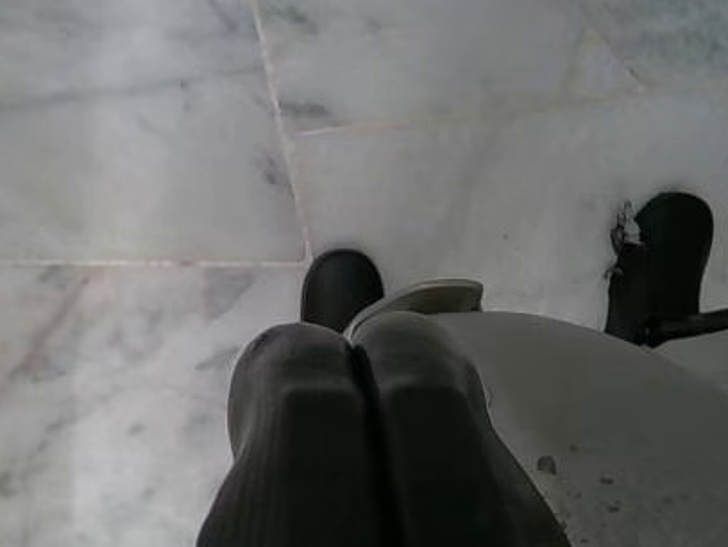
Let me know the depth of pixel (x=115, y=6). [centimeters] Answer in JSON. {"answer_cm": 55.8}
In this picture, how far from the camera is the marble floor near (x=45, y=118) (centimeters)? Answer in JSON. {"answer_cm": 56.4}
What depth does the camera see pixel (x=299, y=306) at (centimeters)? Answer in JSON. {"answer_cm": 61.0}
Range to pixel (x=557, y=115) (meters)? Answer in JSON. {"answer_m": 0.616}
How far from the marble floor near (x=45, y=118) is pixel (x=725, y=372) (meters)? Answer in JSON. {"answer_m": 0.515}
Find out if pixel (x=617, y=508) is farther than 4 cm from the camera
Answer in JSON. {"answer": true}
